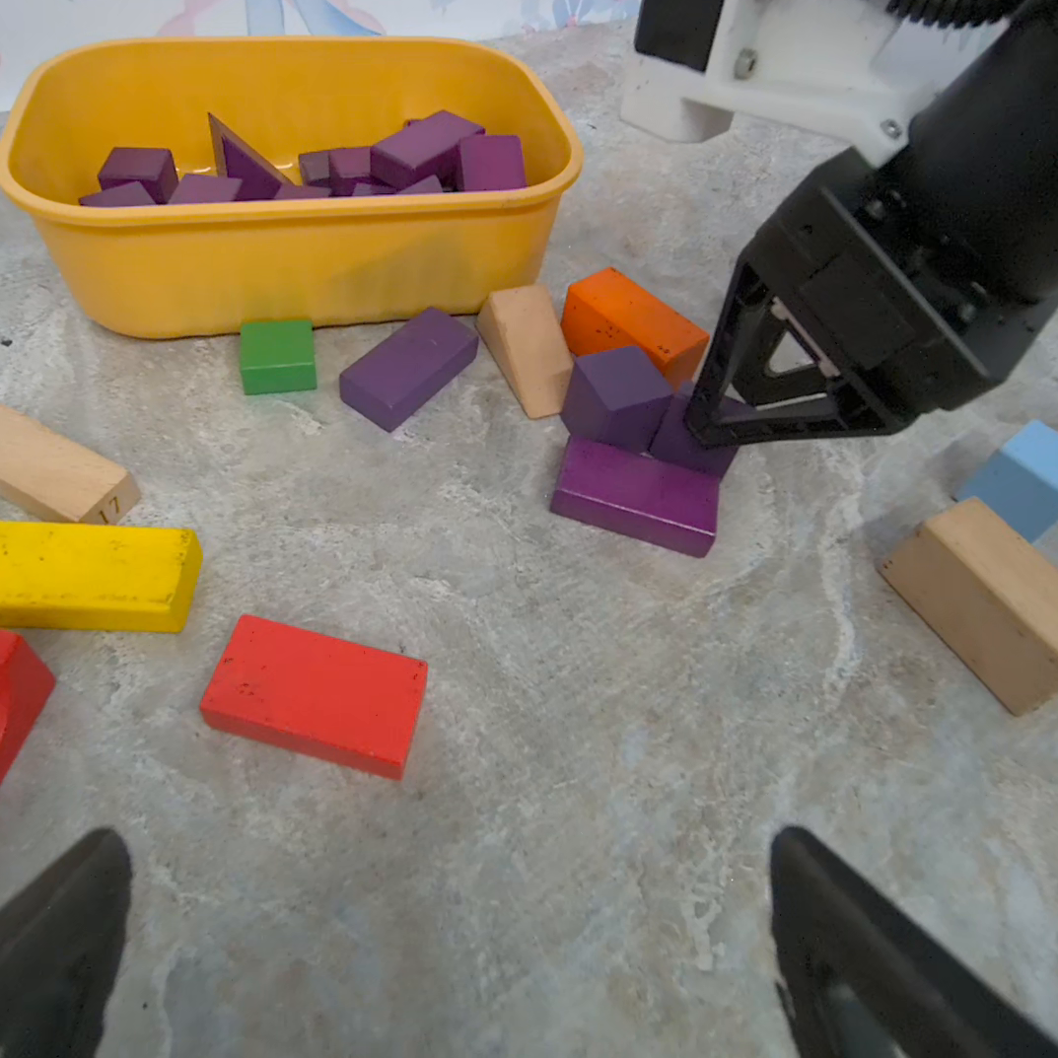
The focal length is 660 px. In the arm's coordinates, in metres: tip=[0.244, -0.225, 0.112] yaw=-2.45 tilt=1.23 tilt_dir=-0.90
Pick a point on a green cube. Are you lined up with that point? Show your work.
Green cube: pixel (277, 356)
Going straight down, the gripper lands at: (424, 979)
Gap right in the picture ≈ -0.072 m
Gap up in the picture ≈ 0.205 m
Picture right, in the arm's axes = (cos(yaw), sin(yaw)) = (cos(-2.45), sin(-2.45)) = (-0.770, -0.638)
Picture up, in the arm's axes = (-sin(yaw), cos(yaw)) = (0.638, -0.770)
Move = gap right · picture right + gap up · picture up = -0.072 · (-0.770, -0.638) + 0.205 · (0.638, -0.770) = (0.186, -0.112) m
Target = tip + move = (0.244, -0.225) + (0.186, -0.112) = (0.430, -0.337) m
Distance to move = √(0.186² + (-0.112)²) = 0.217 m
Lined up (within 0.02 m)? 0.217 ≥ 0.02, so no
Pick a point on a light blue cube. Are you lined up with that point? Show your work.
Light blue cube: pixel (1035, 479)
Going straight down, the gripper lands at: (424, 979)
Gap right in the picture ≈ 0.230 m
Gap up in the picture ≈ 0.146 m
Picture right, in the arm's axes = (cos(yaw), sin(yaw)) = (cos(-2.45), sin(-2.45)) = (-0.770, -0.638)
Picture up, in the arm's axes = (-sin(yaw), cos(yaw)) = (0.638, -0.770)
Move = gap right · picture right + gap up · picture up = 0.230 · (-0.770, -0.638) + 0.146 · (0.638, -0.770) = (-0.084, -0.259) m
Target = tip + move = (0.244, -0.225) + (-0.084, -0.259) = (0.160, -0.484) m
Distance to move = √((-0.084)² + (-0.259)²) = 0.272 m
Lined up (within 0.02 m)? 0.272 ≥ 0.02, so no
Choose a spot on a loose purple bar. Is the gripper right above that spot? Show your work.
Loose purple bar: pixel (408, 369)
Going straight down, the gripper lands at: (424, 979)
Gap right in the picture ≈ -0.014 m
Gap up in the picture ≈ 0.201 m
Picture right, in the arm's axes = (cos(yaw), sin(yaw)) = (cos(-2.45), sin(-2.45)) = (-0.770, -0.638)
Picture up, in the arm's axes = (-sin(yaw), cos(yaw)) = (0.638, -0.770)
Move = gap right · picture right + gap up · picture up = -0.014 · (-0.770, -0.638) + 0.201 · (0.638, -0.770) = (0.139, -0.146) m
Target = tip + move = (0.244, -0.225) + (0.139, -0.146) = (0.383, -0.371) m
Distance to move = √(0.139² + (-0.146)²) = 0.202 m
Lined up (within 0.02 m)? 0.202 ≥ 0.02, so no
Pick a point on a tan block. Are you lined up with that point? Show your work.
Tan block: pixel (1004, 607)
Going straight down, the gripper lands at: (424, 979)
Gap right in the picture ≈ 0.189 m
Gap up in the picture ≈ 0.093 m
Picture right, in the arm's axes = (cos(yaw), sin(yaw)) = (cos(-2.45), sin(-2.45)) = (-0.770, -0.638)
Picture up, in the arm's axes = (-sin(yaw), cos(yaw)) = (0.638, -0.770)
Move = gap right · picture right + gap up · picture up = 0.189 · (-0.770, -0.638) + 0.093 · (0.638, -0.770) = (-0.086, -0.192) m
Target = tip + move = (0.244, -0.225) + (-0.086, -0.192) = (0.158, -0.417) m
Distance to move = √((-0.086)² + (-0.192)²) = 0.210 m
Lined up (within 0.02 m)? 0.210 ≥ 0.02, so no
